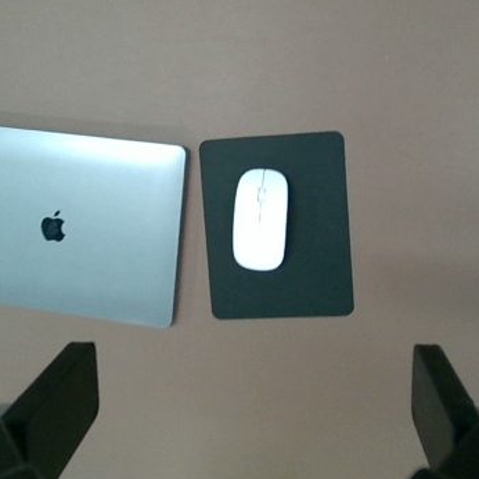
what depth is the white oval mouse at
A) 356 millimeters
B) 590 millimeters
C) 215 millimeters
B) 590 millimeters
